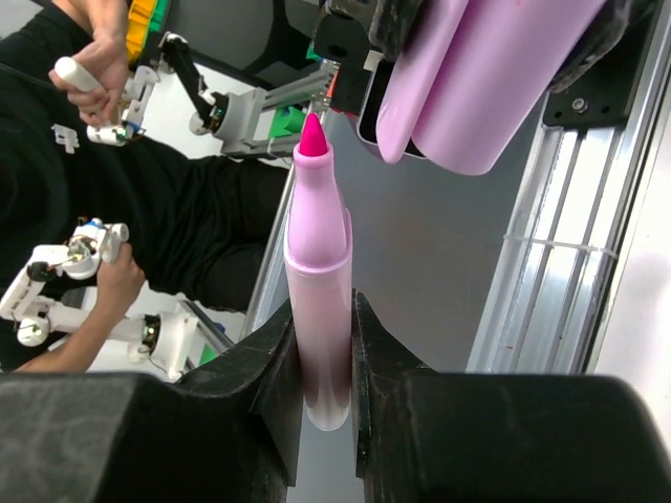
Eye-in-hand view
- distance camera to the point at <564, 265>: 34.3cm.
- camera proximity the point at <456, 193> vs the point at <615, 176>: The point at <615, 176>.
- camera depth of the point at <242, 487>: 4.9cm.
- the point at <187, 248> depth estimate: 100.3cm.
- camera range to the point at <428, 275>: 45.8cm.
